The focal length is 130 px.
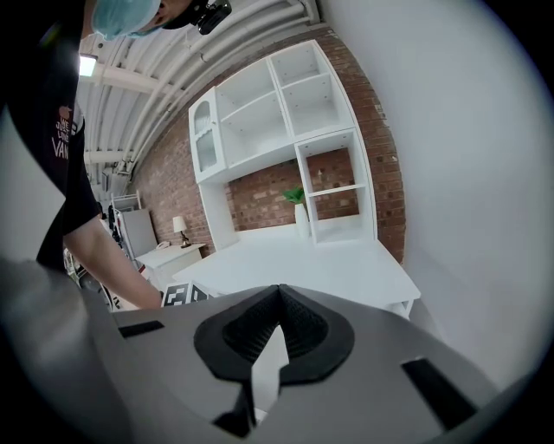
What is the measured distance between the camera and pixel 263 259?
0.637 metres

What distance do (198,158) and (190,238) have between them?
3.907 feet

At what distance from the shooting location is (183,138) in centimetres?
127.5

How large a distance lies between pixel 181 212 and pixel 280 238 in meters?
1.473

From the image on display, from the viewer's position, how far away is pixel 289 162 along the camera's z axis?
898mm

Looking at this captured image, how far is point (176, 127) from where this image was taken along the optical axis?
51.24 inches

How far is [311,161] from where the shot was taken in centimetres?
84.0

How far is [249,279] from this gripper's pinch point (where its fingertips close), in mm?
422

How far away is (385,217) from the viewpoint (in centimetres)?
73.4

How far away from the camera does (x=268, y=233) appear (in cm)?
100.4

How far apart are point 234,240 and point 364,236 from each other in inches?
38.42

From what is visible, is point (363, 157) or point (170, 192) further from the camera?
point (170, 192)

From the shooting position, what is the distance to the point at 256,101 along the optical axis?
22.58 inches

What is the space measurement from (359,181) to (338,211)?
297 millimetres

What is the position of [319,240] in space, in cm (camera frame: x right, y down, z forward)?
(22.6, 10.2, 67.1)

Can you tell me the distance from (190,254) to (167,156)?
4.902ft

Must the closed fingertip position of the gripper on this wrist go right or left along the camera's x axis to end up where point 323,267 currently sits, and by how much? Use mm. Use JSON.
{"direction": "right", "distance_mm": 174}

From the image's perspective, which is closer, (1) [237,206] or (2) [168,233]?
(1) [237,206]

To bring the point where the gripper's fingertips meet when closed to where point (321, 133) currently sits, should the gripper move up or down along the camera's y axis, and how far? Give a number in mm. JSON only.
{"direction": "up", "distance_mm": 450}

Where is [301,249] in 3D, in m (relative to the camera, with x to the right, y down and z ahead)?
(0.124, 0.143, 0.654)

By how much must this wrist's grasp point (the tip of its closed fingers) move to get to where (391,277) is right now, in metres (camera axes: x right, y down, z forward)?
(0.327, 0.105, 0.173)

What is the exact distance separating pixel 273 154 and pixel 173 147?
1712mm

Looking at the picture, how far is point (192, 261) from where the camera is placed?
48.95 inches

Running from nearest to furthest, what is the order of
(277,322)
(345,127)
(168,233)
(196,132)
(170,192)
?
1. (277,322)
2. (345,127)
3. (196,132)
4. (170,192)
5. (168,233)

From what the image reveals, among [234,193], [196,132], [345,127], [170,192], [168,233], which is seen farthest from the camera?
[168,233]

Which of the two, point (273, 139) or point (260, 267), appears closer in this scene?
point (260, 267)

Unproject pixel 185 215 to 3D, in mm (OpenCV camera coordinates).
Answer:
(-1203, -78, 1503)
